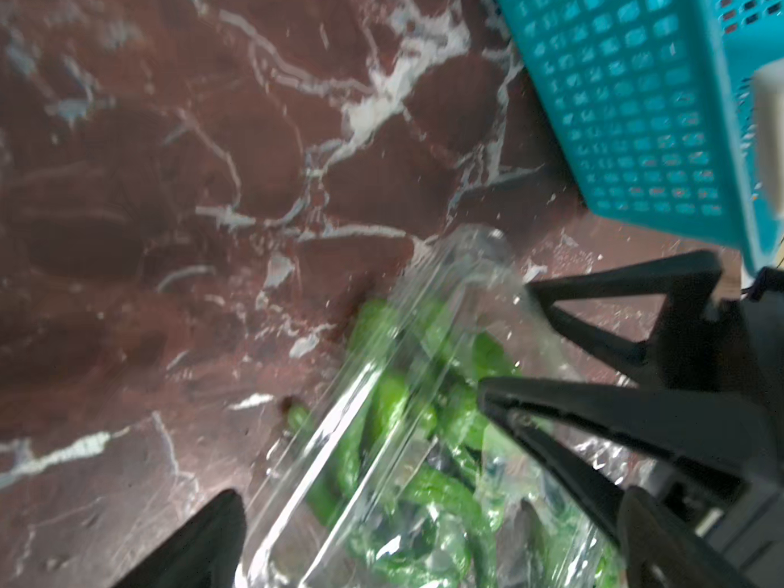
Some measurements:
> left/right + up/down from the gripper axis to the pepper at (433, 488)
Right: 0.1 cm, then down: 6.3 cm.
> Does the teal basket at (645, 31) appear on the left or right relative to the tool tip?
Right.
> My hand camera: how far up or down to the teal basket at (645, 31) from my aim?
Up: 10.6 cm.
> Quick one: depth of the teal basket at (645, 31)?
About 16.9 cm.
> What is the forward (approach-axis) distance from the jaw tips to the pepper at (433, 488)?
About 5.1 cm.
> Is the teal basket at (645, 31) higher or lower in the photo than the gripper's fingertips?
Higher.
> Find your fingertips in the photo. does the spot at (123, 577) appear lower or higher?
Lower.
